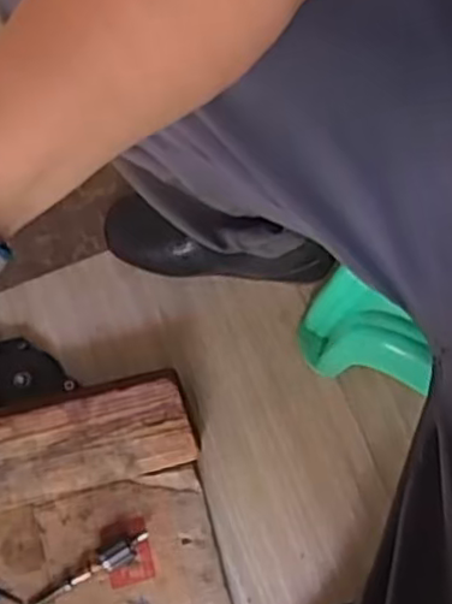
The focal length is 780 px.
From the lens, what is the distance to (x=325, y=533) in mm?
790

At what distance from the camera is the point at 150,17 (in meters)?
0.34

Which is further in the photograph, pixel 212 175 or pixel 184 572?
pixel 184 572

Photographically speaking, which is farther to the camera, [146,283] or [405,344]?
[146,283]

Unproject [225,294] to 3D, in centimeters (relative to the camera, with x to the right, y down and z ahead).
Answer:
(0.0, -0.8, 86.0)

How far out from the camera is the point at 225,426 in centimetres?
81.2

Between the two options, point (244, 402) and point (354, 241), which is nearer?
point (354, 241)

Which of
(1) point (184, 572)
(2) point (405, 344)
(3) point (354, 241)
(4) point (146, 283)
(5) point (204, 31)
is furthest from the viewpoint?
(4) point (146, 283)

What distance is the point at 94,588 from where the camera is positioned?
782 mm

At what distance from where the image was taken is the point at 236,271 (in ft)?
2.64

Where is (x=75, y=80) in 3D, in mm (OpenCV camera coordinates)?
(-64, -94, 336)

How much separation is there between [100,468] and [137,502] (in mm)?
64

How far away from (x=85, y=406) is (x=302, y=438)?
0.737ft

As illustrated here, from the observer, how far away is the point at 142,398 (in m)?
0.76

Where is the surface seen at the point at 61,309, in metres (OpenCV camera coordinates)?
(-0.177, 0.009, 0.850)

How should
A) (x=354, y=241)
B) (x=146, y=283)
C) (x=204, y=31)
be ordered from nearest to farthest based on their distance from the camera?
(x=204, y=31) → (x=354, y=241) → (x=146, y=283)

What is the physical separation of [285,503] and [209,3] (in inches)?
22.28

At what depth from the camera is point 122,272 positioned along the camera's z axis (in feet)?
2.83

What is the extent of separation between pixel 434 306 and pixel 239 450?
14.72 inches

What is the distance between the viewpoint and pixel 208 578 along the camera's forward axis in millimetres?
778

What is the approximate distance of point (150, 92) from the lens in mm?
356

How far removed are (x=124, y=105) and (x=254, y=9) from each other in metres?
0.08

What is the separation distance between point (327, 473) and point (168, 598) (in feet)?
0.66
